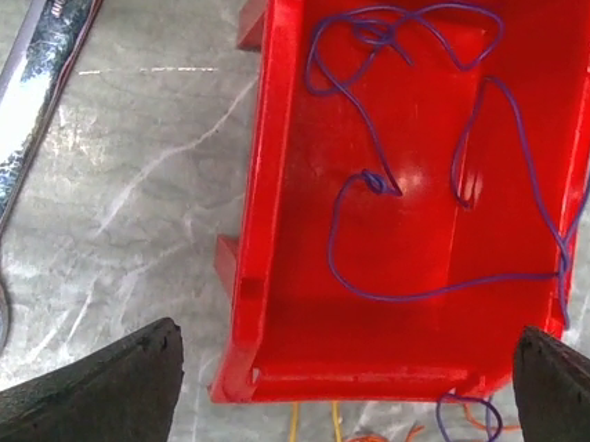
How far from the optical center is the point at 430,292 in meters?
0.275

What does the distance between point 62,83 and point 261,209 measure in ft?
0.351

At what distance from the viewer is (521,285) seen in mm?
224

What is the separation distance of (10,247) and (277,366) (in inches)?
4.39

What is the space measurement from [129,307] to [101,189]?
4.8 centimetres

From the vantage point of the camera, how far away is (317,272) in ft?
0.873

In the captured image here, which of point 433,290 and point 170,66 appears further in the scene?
point 433,290

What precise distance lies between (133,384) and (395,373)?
136 millimetres

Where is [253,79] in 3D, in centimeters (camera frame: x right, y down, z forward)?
(-1.6, -5.8, 25.4)

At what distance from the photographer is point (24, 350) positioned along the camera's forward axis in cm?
24.6

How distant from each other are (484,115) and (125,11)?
0.153 metres

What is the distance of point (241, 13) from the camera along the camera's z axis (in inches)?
9.58

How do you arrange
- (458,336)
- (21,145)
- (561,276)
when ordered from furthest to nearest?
(458,336) > (21,145) > (561,276)

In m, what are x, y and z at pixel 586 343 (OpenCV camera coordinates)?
(0.160, 0.067, 0.305)

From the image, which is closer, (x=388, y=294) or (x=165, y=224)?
(x=165, y=224)

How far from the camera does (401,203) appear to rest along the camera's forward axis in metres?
0.271

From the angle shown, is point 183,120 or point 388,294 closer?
point 183,120

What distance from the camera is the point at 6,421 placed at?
87mm

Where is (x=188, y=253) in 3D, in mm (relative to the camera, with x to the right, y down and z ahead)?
(-43, 14, 256)

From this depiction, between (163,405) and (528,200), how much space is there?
156 mm

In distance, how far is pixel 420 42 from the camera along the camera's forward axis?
26.6 centimetres

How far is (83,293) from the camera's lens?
24.8 centimetres

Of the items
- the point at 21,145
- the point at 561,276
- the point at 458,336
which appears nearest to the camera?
the point at 561,276
